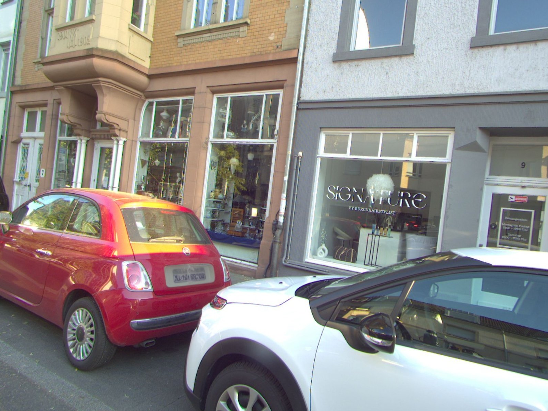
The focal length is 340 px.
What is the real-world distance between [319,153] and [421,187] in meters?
5.39

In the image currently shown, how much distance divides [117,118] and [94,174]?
212cm

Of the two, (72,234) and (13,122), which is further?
(13,122)

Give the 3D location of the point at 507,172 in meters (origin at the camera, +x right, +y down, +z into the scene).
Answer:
(3.85, -0.53, 5.40)

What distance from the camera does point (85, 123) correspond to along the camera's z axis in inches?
392

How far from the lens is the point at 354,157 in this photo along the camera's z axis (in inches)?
244

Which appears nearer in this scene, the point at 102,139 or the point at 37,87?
the point at 102,139

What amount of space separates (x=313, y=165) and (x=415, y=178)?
18.0ft

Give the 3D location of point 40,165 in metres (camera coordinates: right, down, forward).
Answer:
(-8.01, -1.32, 12.08)

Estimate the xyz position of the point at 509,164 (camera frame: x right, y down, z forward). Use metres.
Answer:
(3.87, -0.65, 5.39)

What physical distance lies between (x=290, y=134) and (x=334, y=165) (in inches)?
61.3

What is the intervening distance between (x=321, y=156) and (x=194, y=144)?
326cm

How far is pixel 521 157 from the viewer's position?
533 centimetres

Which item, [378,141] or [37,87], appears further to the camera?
[37,87]

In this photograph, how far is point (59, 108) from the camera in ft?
37.8

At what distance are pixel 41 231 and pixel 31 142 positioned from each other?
446 inches

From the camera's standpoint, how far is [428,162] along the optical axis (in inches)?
218

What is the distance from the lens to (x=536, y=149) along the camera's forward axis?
529cm

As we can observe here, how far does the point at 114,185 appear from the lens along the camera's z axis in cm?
911

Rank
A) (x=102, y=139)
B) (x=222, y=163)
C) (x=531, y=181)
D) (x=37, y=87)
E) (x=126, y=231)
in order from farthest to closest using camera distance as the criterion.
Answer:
(x=37, y=87) > (x=102, y=139) > (x=222, y=163) > (x=531, y=181) > (x=126, y=231)

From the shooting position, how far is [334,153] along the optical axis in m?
6.50

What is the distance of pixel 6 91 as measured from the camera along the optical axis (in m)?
13.2

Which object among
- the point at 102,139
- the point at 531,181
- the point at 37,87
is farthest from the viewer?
the point at 37,87
